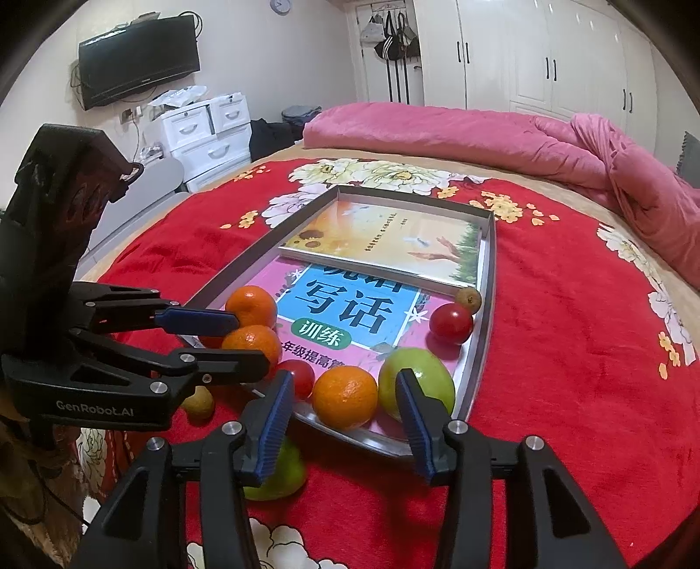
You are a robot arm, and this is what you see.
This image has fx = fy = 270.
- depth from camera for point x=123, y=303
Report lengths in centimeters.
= 12.4
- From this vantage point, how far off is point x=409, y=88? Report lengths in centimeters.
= 231.3
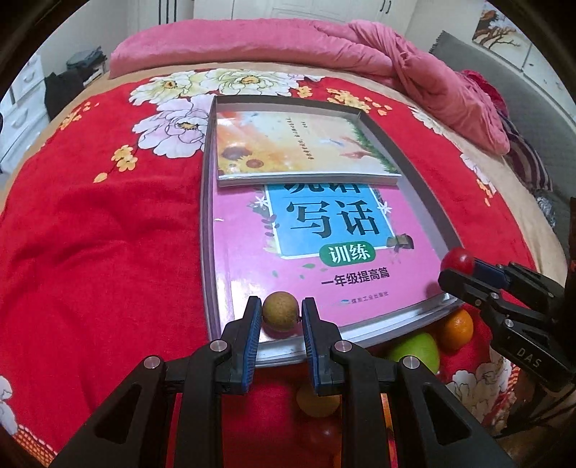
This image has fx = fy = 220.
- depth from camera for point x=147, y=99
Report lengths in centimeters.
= 24.8
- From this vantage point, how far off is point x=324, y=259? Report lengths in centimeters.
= 16.8
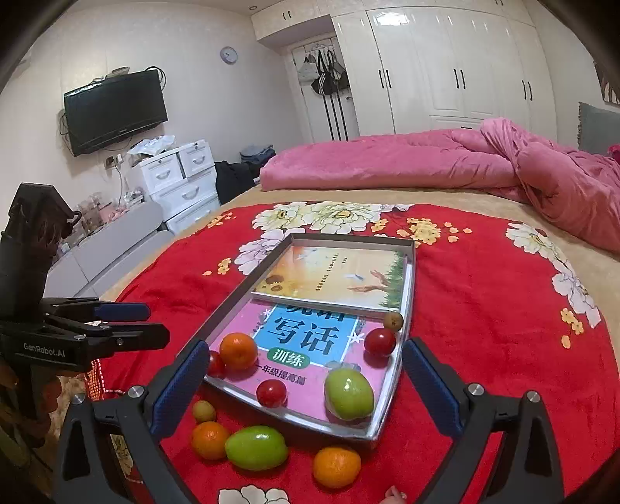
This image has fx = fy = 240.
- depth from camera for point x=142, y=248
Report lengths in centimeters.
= 109.0
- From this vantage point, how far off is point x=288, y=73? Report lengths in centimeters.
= 256.6
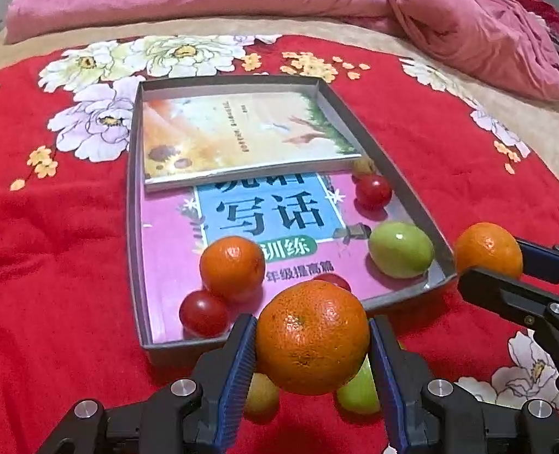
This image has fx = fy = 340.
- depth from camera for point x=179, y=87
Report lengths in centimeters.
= 35.5
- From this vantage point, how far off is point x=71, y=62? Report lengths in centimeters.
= 37.8
